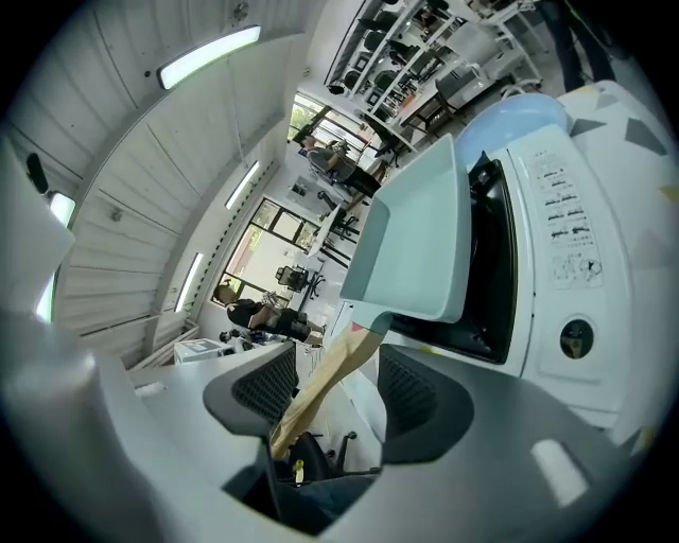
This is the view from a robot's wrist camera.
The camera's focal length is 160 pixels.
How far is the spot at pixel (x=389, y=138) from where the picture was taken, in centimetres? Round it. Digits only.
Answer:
233
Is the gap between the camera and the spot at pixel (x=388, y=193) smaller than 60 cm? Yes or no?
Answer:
Yes
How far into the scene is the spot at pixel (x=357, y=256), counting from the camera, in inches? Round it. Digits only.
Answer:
9
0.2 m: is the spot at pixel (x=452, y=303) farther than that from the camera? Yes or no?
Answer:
No
